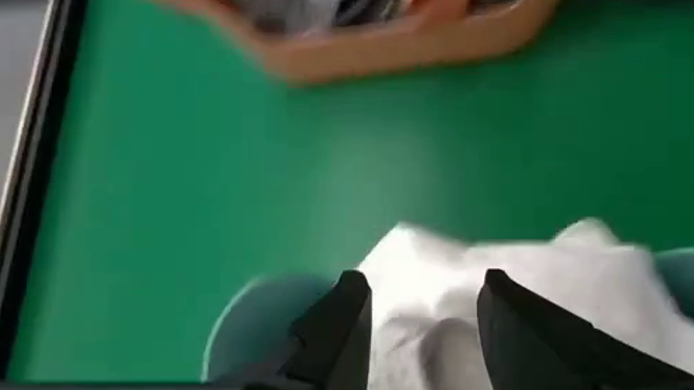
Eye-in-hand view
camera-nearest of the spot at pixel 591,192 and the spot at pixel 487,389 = the spot at pixel 487,389
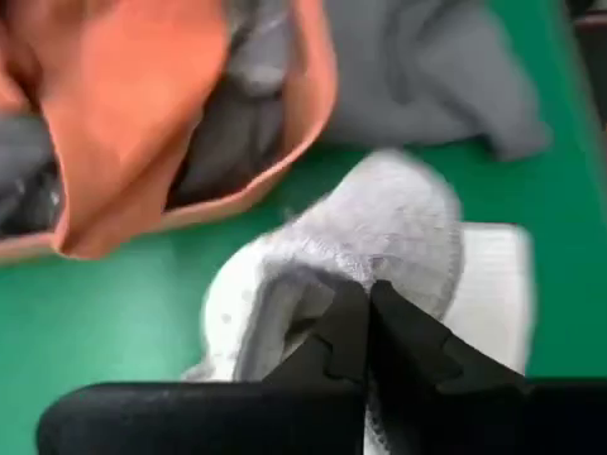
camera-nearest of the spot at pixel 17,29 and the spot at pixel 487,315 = the spot at pixel 17,29
